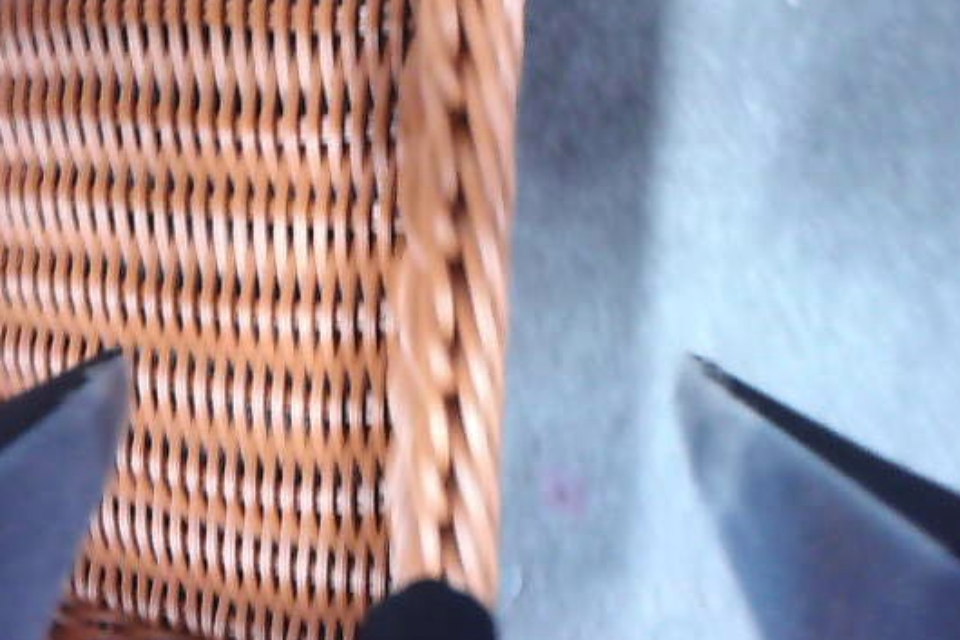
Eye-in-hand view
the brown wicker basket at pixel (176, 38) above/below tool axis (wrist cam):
up: 42 mm
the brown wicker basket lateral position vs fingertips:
left: 54 mm
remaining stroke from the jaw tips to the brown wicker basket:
72 mm
